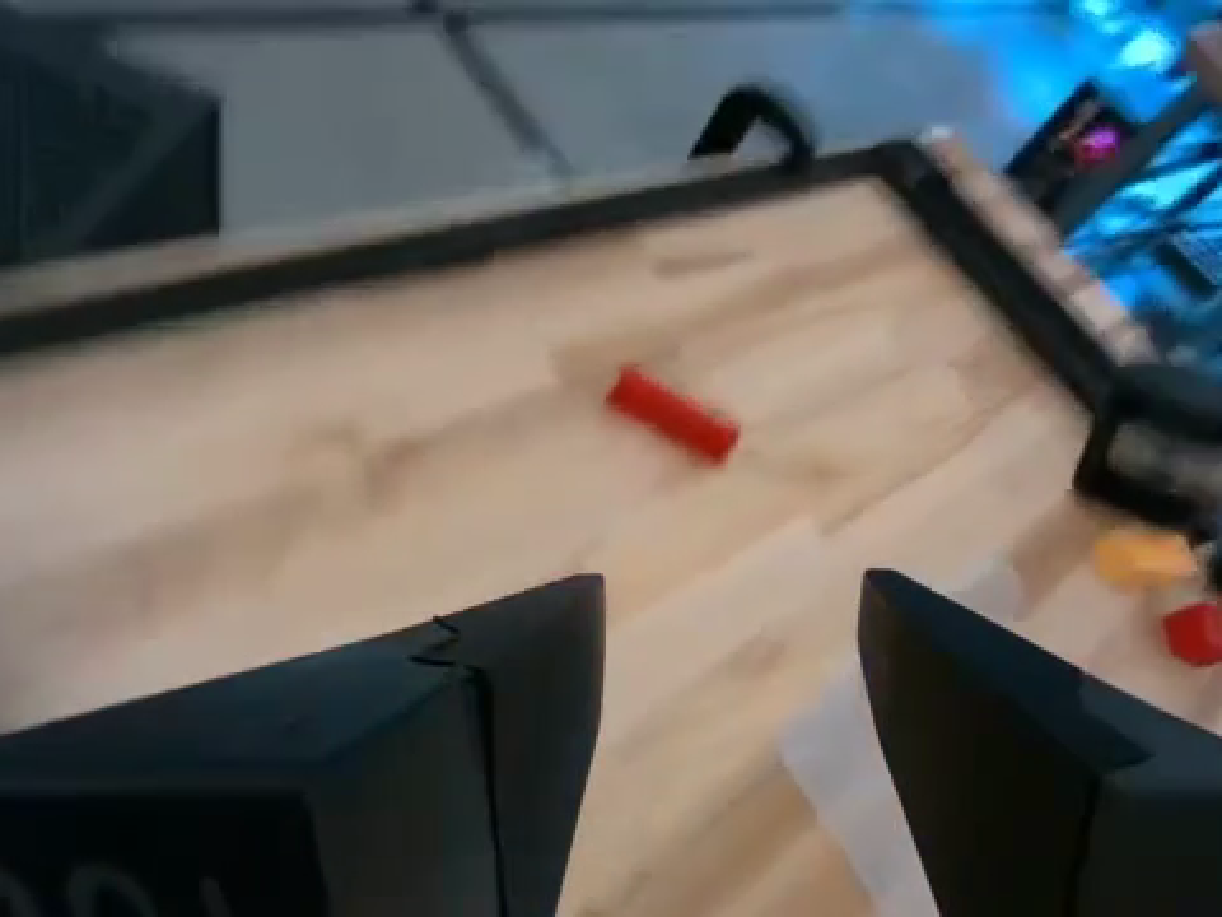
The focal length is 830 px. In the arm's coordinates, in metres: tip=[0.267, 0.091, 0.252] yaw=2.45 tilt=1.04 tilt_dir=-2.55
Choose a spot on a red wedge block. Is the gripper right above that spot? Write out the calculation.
Red wedge block: pixel (642, 398)
Going straight down, the gripper lands at: (380, 892)
Offset right in the image ~ 0.091 m
Offset up in the image ~ 0.253 m
Image right, in the arm's axes = (cos(yaw), sin(yaw)) = (cos(2.45), sin(2.45)) = (-0.770, 0.638)
Image up, in the arm's axes = (-sin(yaw), cos(yaw)) = (-0.638, -0.770)
Move = offset right * image right + offset up * image up = 0.091 * (-0.770, 0.638) + 0.253 * (-0.638, -0.770) = (-0.231, -0.137) m
New position = tip + move = (0.267, 0.091) + (-0.231, -0.137) = (0.036, -0.046) m
Distance to move = sqrt((-0.231)**2 + (-0.137)**2) = 0.269 m
Lined up (within 0.02 m)? 0.269 >= 0.02, so no
